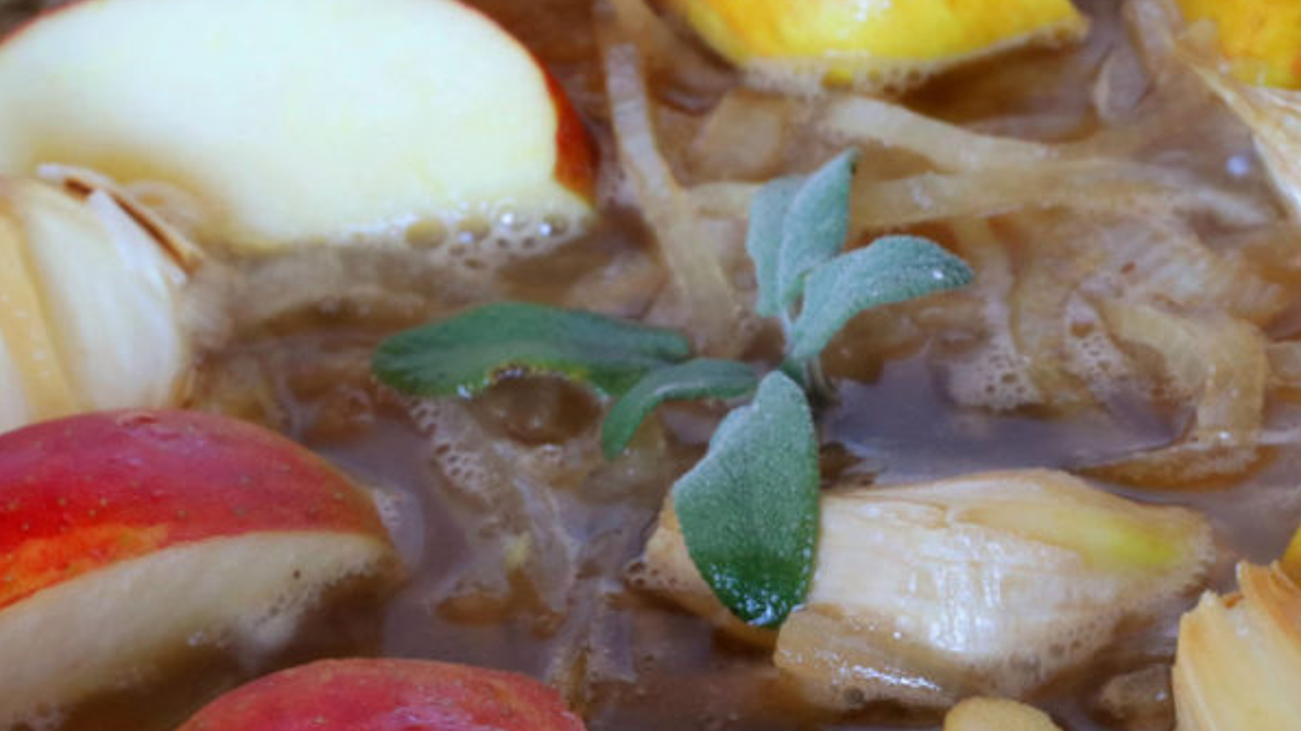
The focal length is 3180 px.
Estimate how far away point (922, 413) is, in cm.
28.1
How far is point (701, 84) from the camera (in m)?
0.323
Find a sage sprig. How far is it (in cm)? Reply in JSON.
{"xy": [660, 367], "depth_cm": 27.7}
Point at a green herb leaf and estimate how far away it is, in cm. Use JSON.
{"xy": [524, 350], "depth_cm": 27.6}
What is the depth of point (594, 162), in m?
0.312
